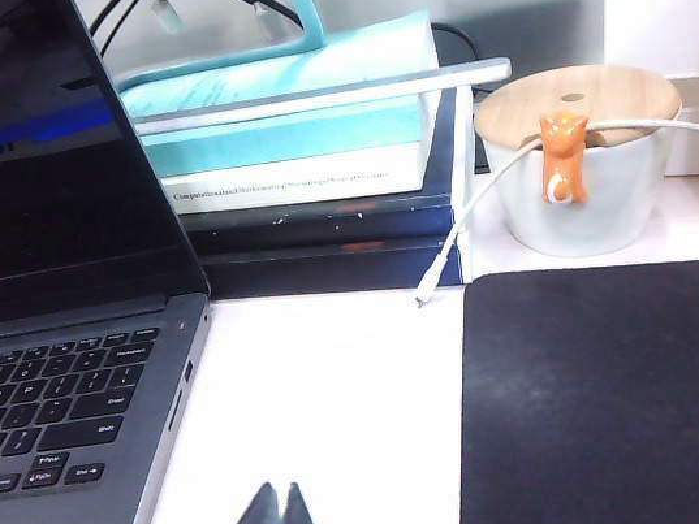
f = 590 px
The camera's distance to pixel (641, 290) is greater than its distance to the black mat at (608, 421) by 6 cm.
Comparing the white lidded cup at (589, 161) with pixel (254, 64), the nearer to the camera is the white lidded cup at (589, 161).
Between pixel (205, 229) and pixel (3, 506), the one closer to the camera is pixel (3, 506).
